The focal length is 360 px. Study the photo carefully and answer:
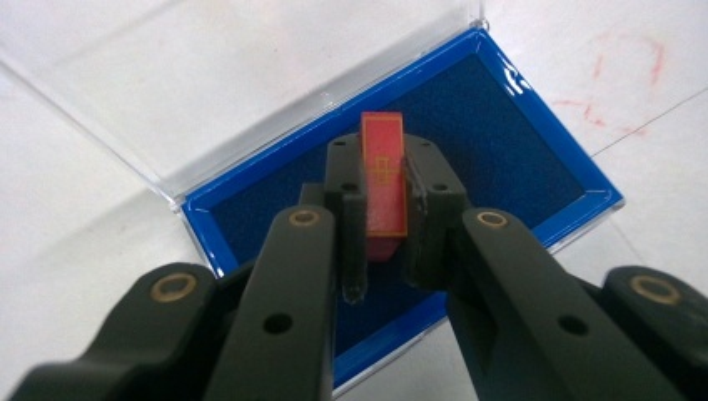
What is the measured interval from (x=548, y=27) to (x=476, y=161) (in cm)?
7.8

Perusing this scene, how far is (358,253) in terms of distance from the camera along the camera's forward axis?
0.088 meters

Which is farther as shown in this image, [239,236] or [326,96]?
[326,96]

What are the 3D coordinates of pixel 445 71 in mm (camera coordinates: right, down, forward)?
(34, -49, 137)

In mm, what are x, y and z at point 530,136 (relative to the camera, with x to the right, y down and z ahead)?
(63, -23, 130)

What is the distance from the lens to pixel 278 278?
2.46 inches

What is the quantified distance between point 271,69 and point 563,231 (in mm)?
131

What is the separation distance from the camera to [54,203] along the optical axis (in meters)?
0.149

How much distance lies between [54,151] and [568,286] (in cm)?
19.3

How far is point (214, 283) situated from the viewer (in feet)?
0.215

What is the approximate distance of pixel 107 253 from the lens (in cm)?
14.3

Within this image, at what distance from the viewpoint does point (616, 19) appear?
0.155 m

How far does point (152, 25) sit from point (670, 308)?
204 millimetres

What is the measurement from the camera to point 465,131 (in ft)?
0.433

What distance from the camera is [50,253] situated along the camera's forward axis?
0.144 m

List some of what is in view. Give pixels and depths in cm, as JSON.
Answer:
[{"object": "small red block", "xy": [384, 179], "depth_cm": 10.2}, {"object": "blue felt-lined case", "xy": [510, 142], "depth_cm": 13.0}]

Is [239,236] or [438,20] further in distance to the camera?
[438,20]
